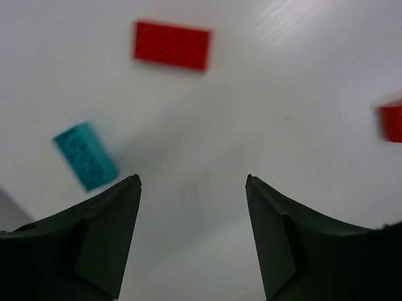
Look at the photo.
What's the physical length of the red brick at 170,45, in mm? 63 mm.
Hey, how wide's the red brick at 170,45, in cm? 3.1 cm.
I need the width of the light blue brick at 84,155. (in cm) 3.6 cm.
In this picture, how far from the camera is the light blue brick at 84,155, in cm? 23.6 cm.
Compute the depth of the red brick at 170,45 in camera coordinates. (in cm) 19.7 cm.
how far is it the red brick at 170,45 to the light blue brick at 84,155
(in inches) 5.2 in.
